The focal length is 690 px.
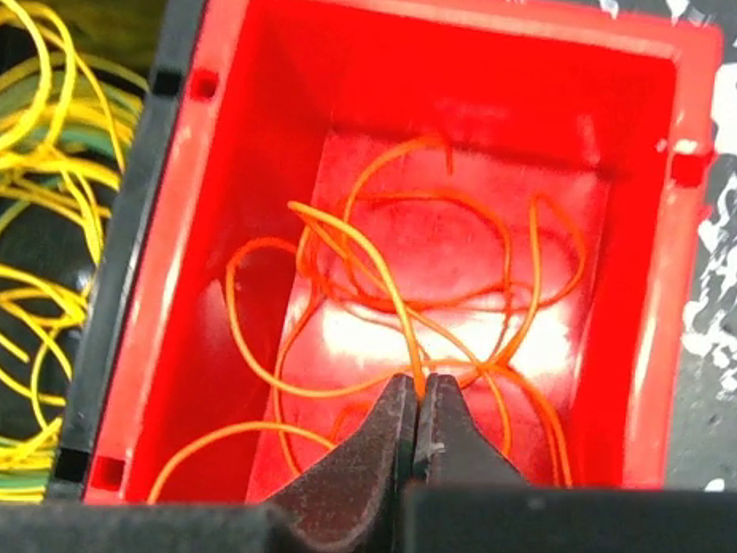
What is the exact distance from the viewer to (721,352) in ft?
0.684

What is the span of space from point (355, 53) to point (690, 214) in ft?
0.312

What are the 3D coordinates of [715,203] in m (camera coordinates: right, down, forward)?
(0.115, -0.025, 0.218)

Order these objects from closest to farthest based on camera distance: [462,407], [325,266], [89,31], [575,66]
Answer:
[462,407] < [575,66] < [89,31] < [325,266]

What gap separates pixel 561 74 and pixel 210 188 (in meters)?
0.089

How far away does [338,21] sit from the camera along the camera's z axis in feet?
0.569

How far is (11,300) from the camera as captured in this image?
24.7cm

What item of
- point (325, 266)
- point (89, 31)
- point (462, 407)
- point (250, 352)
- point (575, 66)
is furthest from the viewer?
point (325, 266)

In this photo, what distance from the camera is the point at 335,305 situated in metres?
0.232

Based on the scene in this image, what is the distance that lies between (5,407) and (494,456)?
0.204m

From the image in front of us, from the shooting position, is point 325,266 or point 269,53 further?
point 325,266

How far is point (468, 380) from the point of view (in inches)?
8.53

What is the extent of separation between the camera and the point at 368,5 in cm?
16.5

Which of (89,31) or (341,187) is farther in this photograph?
(341,187)

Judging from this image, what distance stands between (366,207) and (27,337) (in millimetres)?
121

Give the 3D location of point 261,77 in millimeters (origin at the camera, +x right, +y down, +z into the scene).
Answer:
(-26, -50, 182)

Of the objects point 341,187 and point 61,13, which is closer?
point 61,13

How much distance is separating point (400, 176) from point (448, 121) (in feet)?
0.097

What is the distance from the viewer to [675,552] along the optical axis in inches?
1.18

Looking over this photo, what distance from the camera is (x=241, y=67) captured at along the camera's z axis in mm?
171

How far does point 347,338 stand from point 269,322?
27mm

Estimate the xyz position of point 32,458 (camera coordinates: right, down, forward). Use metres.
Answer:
(-0.103, 0.057, 0.226)

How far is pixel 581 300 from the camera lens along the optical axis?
0.713 feet
